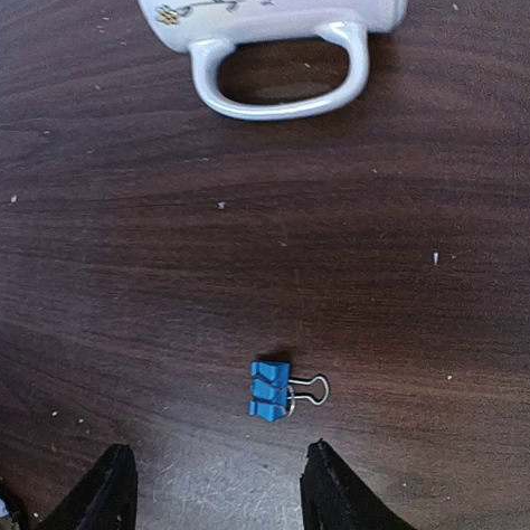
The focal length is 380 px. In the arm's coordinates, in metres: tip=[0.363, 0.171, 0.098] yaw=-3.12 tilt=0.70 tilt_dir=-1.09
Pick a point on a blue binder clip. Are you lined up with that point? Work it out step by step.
Blue binder clip: at (275, 398)
Spot straight below the gripper: (275, 411)
Offset right in the picture ≈ 0.000 m
Offset up in the picture ≈ 0.006 m
Picture right, in the arm's axes = (cos(yaw), sin(yaw)) = (cos(-3.12), sin(-3.12)) = (-1.000, -0.022)
Picture up, in the arm's axes = (-sin(yaw), cos(yaw)) = (0.022, -1.000)
Move = offset right · picture right + offset up · picture up = 0.000 · (-1.000, -0.022) + 0.006 · (0.022, -1.000) = (0.000, -0.006) m
Goal = tip + move = (0.363, 0.171) + (0.000, -0.006) = (0.363, 0.165) m
Length of the move = √(0.000² + (-0.006)²) = 0.006 m
Lined up (within 0.02 m)? 0.006 < 0.02, so yes
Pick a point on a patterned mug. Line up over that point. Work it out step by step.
Patterned mug: at (205, 26)
Spot straight below the gripper: (275, 411)
Offset right in the picture ≈ -0.012 m
Offset up in the picture ≈ 0.172 m
Picture right, in the arm's axes = (cos(yaw), sin(yaw)) = (cos(-3.12), sin(-3.12)) = (-1.000, -0.022)
Picture up, in the arm's axes = (-sin(yaw), cos(yaw)) = (0.022, -1.000)
Move = offset right · picture right + offset up · picture up = -0.012 · (-1.000, -0.022) + 0.172 · (0.022, -1.000) = (0.016, -0.172) m
Goal = tip + move = (0.363, 0.171) + (0.016, -0.172) = (0.379, -0.001) m
Length of the move = √(0.016² + (-0.172)²) = 0.173 m
Lined up already (within 0.02 m)? 0.173 ≥ 0.02, so no
